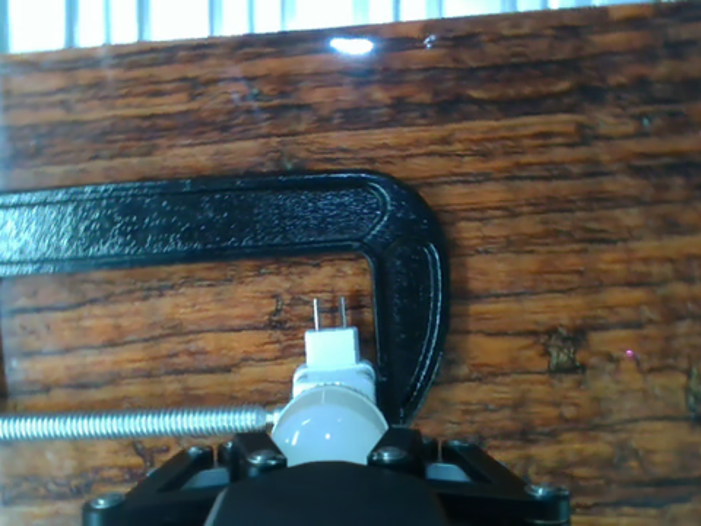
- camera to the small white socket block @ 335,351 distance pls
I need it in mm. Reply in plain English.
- The small white socket block @ 335,351 has a depth from the camera of 341 millimeters.
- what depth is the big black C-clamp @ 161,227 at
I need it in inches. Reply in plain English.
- The depth of the big black C-clamp @ 161,227 is 13.7 inches.
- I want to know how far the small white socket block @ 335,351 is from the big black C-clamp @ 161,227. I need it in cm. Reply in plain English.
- The estimated distance from the big black C-clamp @ 161,227 to the small white socket block @ 335,351 is 11.3 centimeters.
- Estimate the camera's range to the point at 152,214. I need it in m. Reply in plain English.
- The depth of the point at 152,214 is 0.349 meters.
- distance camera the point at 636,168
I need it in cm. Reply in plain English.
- Along the camera's viewing axis, the point at 636,168 is 35.3 centimeters out.
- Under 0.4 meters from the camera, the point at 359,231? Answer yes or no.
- Yes
